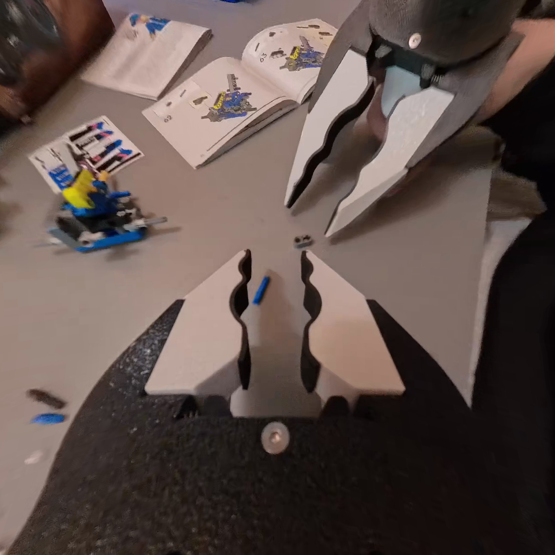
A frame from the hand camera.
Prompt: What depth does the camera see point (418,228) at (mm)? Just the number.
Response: 195

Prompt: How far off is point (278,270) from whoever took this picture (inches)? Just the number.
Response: 7.2

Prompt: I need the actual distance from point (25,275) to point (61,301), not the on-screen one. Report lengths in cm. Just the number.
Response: 4.2

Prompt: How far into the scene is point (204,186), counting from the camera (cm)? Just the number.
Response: 21.4

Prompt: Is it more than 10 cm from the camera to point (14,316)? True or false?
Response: true

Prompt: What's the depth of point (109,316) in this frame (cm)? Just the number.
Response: 17.4

